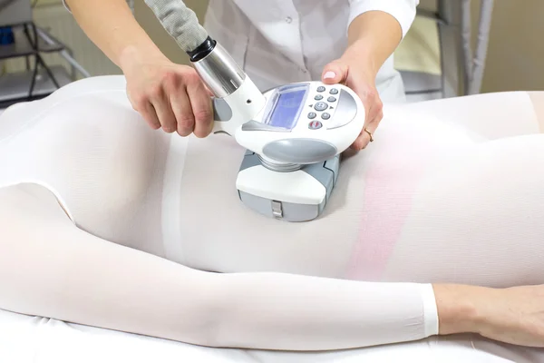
For the metal cylindrical handle at column 220, row 72, is its width over 3 centimetres?
[A] No
[B] Yes
=> B
Where along the depth axis is the white plastic casing, counting from the camera?
[A] 197.7 centimetres
[B] 98.6 centimetres
=> B
How far away does the metal cylindrical handle at column 220, row 72 sit from the point where this was shot?
[A] 53.1 centimetres
[B] 94.9 centimetres
[C] 29.7 centimetres
[D] 16.6 centimetres
=> B
How big is the white plastic casing along its longest side?
[A] 15.5 centimetres
[B] 22.1 centimetres
=> A
